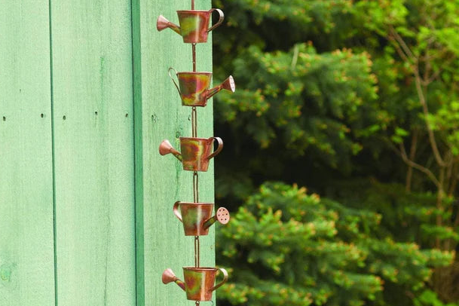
How long is the copper watering can near [191, 25] please, in metres? Answer in JSON. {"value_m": 0.12}
I'd like the distance from the camera to the copper watering can near [191, 25]. In metres, please. Answer in JSON. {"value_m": 2.27}
